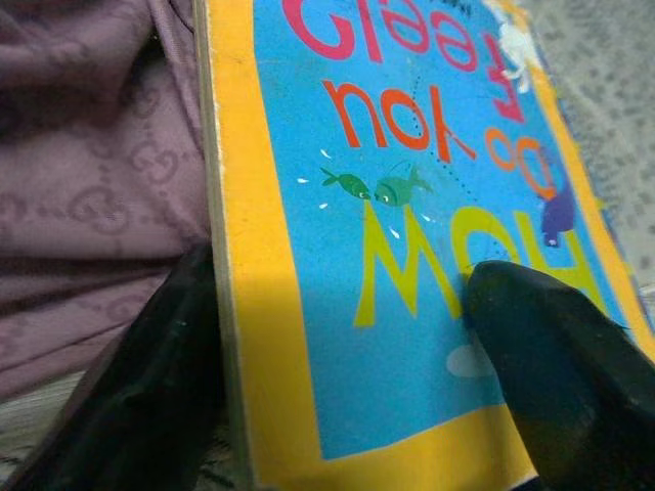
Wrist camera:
the spot at (487, 33) to the spot at (368, 402) depth separation	0.086 m
camera depth of the cover at (410, 235)	0.101 m
the spot at (373, 433) depth	0.079 m
farther from lens, the spot at (417, 110) or the spot at (496, 327)	The spot at (417, 110)
the spot at (639, 161) z-depth	0.212 m
estimated 3D distance, the spot at (373, 433) to the cover at (410, 235)	0.045 m
